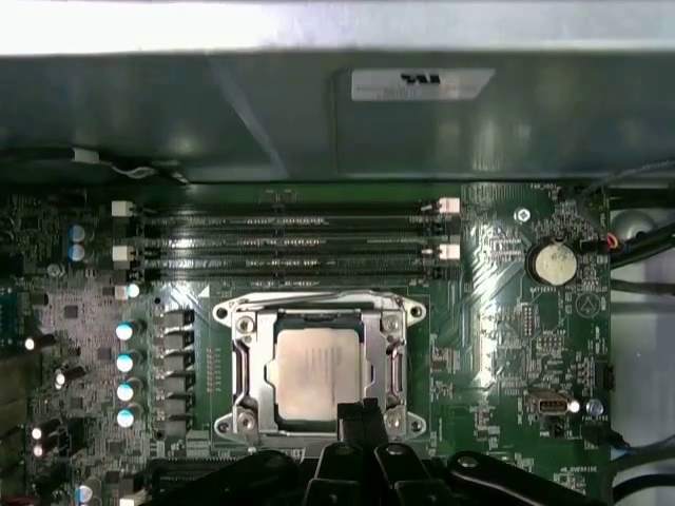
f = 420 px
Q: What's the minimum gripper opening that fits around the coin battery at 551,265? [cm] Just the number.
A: 2.3
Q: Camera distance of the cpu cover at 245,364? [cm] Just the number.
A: 19.9
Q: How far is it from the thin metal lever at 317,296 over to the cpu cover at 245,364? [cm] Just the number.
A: 4.7
